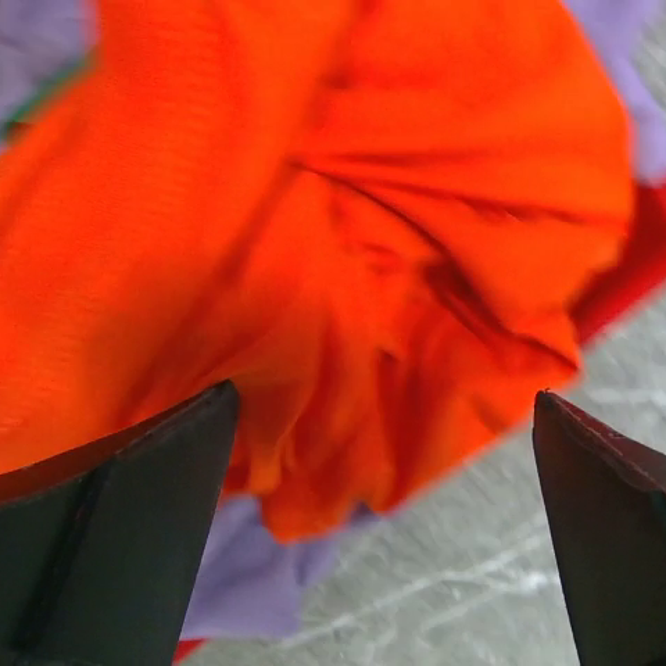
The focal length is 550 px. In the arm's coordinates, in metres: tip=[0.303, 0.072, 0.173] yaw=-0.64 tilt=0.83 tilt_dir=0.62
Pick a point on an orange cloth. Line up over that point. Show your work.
Orange cloth: pixel (343, 207)
Going straight down, the gripper lands at: (361, 383)
Error right in the picture ≈ -0.005 m
Error up in the picture ≈ 0.056 m
Picture right, in the arm's axes = (cos(yaw), sin(yaw)) = (cos(-0.64), sin(-0.64)) = (0.802, -0.597)
Picture up, in the arm's axes = (-sin(yaw), cos(yaw)) = (0.597, 0.802)
Move = error right * picture right + error up * picture up = -0.005 * (0.802, -0.597) + 0.056 * (0.597, 0.802) = (0.029, 0.048) m
Goal = tip + move = (0.303, 0.072) + (0.029, 0.048) = (0.332, 0.120) m
Length of the move = sqrt(0.029^2 + 0.048^2) = 0.056 m
Lined up already (within 0.02 m)? 0.056 >= 0.02, so no
